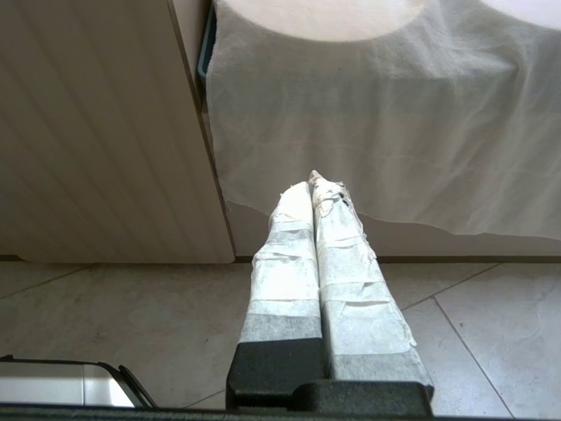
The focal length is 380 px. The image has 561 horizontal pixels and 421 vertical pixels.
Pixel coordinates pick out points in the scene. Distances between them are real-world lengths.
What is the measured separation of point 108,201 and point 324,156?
0.312 metres

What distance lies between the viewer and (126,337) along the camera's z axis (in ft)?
2.237

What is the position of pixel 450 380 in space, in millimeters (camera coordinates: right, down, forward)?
(289, 291, 629)

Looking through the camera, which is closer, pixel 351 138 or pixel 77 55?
pixel 77 55

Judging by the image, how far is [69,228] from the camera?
0.600m

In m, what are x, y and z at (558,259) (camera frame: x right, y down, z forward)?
(0.554, 0.098, 0.734)

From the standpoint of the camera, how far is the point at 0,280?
74.6 cm

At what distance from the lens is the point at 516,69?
0.375m

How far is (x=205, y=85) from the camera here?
1.273 ft

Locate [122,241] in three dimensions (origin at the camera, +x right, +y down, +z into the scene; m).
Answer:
(-0.271, 0.053, 0.637)

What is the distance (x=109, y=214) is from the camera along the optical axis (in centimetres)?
56.3

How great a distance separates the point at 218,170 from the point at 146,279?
37.3 cm

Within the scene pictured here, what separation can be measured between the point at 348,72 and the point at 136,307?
22.95 inches

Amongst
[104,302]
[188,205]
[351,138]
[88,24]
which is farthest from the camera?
[104,302]

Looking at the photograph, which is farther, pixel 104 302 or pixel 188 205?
pixel 104 302

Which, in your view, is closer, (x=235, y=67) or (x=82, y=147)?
(x=235, y=67)

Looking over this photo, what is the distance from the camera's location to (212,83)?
38.2 cm

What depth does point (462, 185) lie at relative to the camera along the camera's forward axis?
1.611 ft

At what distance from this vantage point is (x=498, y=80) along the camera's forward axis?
14.96 inches

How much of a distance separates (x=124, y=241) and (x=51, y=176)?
0.603 ft

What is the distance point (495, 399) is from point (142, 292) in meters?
0.658

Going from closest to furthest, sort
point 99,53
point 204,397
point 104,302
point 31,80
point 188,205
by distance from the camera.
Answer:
point 99,53 → point 31,80 → point 188,205 → point 204,397 → point 104,302

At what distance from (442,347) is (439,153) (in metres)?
0.391
